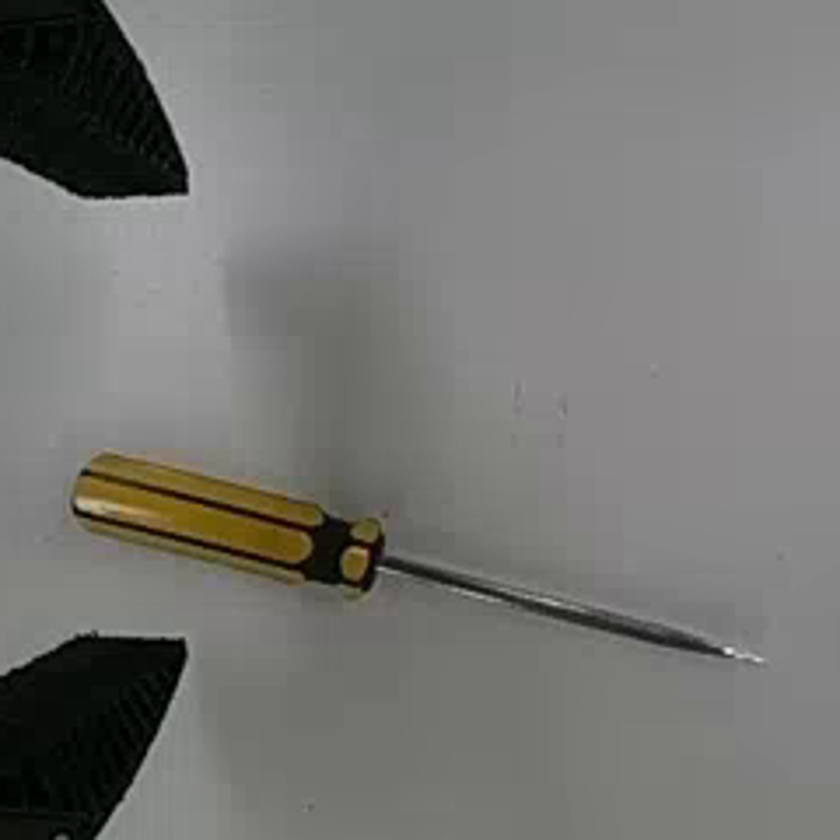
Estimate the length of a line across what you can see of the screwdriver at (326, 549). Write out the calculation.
Real size ≈ 18.2 cm
Edges: (79, 486), (760, 660)
Apparent size = √((760 − 79)² + (660 − 486)²) = 703 px
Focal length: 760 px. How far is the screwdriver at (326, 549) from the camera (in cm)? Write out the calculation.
Distance from the camera = focal length × real size ÷ apparent size = 760 × 18.2 ÷ 703 = 19.7 cm
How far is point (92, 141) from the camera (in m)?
0.172
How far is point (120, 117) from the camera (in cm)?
17.3
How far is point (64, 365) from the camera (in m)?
0.209
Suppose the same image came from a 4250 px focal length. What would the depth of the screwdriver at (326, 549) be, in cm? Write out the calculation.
Distance from the camera = focal length × real size ÷ apparent size = 4250 × 18.2 ÷ 703 = 110.0 cm
